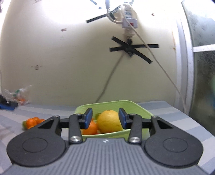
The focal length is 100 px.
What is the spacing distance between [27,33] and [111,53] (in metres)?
0.566

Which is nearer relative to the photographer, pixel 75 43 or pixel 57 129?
pixel 57 129

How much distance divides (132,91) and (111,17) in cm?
36.3

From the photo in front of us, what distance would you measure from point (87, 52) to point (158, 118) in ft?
1.351

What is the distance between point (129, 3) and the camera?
1.036 ft

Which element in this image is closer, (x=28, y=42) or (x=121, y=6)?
(x=121, y=6)

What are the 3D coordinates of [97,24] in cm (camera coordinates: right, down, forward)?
(-3.9, -28.9, 40.0)

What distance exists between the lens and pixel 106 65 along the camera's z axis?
0.432 metres

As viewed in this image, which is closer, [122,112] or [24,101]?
[122,112]

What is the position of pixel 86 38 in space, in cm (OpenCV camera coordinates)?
(-8.7, -22.4, 41.6)

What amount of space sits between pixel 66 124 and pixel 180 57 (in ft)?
1.653

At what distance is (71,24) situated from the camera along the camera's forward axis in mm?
407

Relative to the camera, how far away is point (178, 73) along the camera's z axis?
15.27 inches

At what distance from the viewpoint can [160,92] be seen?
1.419 feet

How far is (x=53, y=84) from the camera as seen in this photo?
469 millimetres

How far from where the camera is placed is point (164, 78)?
0.419 metres

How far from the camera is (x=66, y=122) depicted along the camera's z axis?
85 millimetres
